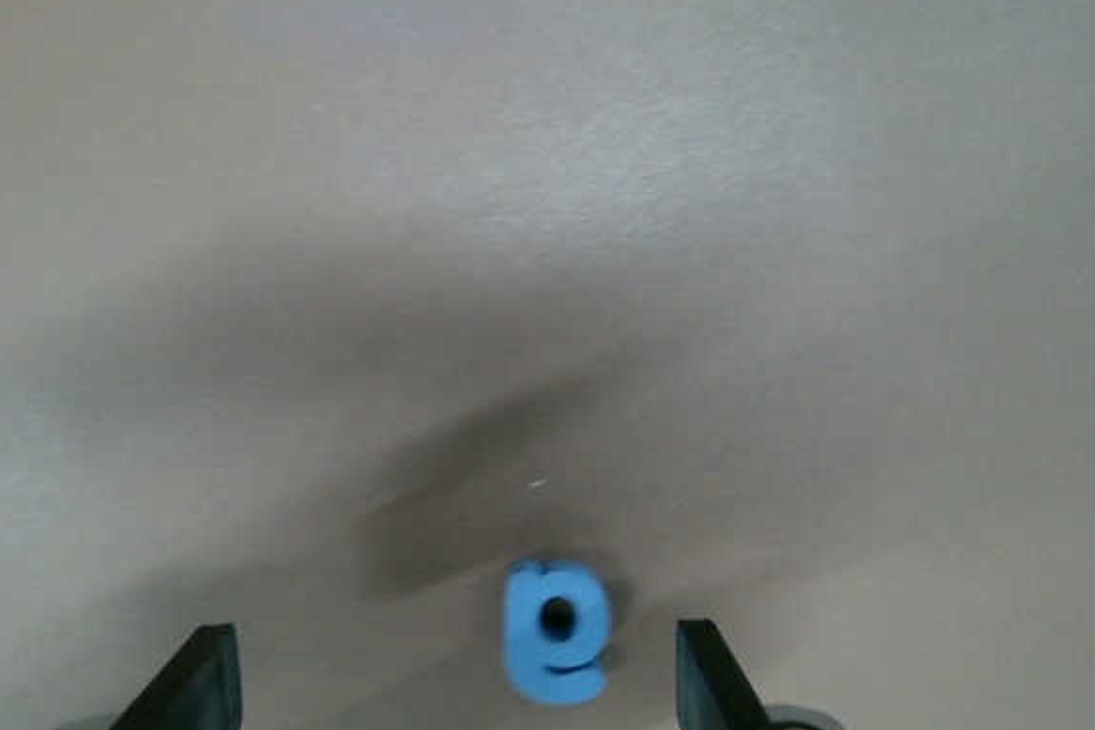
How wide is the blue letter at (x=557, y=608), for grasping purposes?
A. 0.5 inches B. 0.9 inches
B
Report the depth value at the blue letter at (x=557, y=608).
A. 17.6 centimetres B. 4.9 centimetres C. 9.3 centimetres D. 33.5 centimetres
A
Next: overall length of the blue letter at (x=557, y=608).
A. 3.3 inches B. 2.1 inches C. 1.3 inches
C
